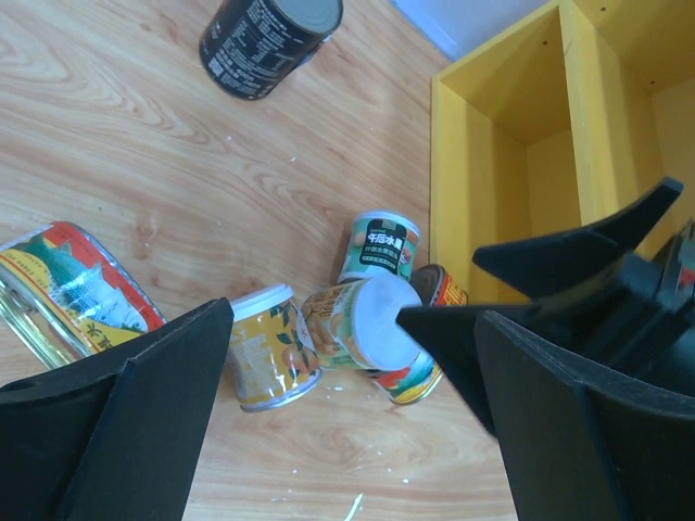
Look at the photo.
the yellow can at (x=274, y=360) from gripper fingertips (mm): 152
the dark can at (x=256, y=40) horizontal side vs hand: left
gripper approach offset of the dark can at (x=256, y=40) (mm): 246
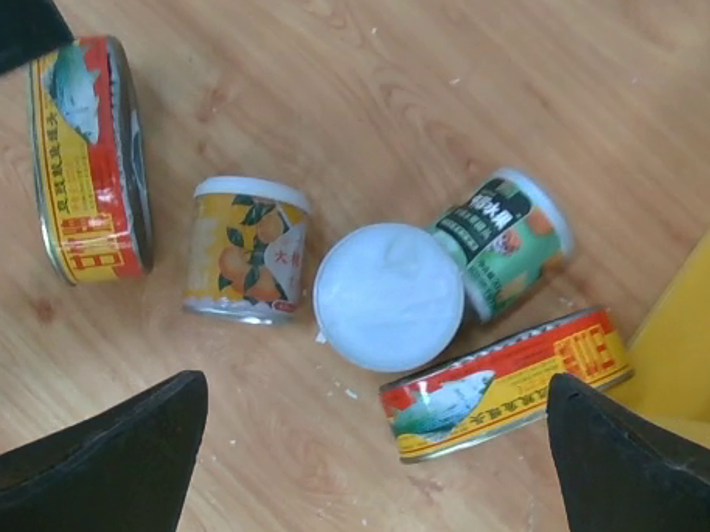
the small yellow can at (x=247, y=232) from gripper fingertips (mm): 201
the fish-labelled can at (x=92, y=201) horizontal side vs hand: left
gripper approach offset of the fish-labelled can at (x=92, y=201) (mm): 168
